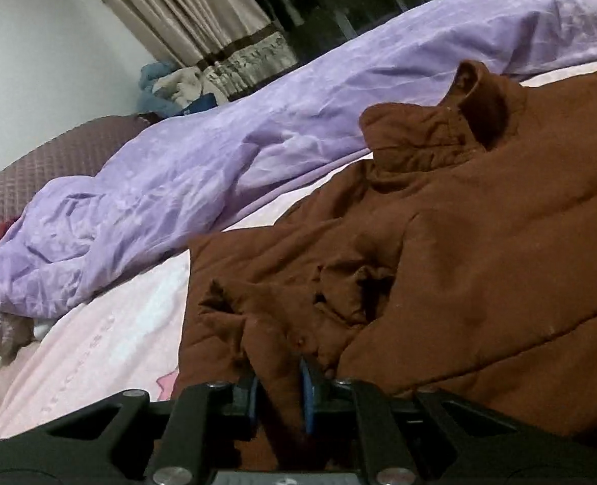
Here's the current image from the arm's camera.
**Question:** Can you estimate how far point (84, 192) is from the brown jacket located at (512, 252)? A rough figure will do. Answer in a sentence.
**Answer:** The distance from the brown jacket located at (512, 252) to point (84, 192) is 1043 mm.

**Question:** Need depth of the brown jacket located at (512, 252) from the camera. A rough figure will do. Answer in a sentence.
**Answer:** The distance between the lens and the brown jacket located at (512, 252) is 116 mm.

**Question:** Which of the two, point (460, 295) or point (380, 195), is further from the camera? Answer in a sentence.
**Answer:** Out of point (460, 295) and point (380, 195), the one further from the camera is point (380, 195).

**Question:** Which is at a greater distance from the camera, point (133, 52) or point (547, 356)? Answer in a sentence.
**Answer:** Of the pair point (133, 52) and point (547, 356), the one farther out is point (133, 52).

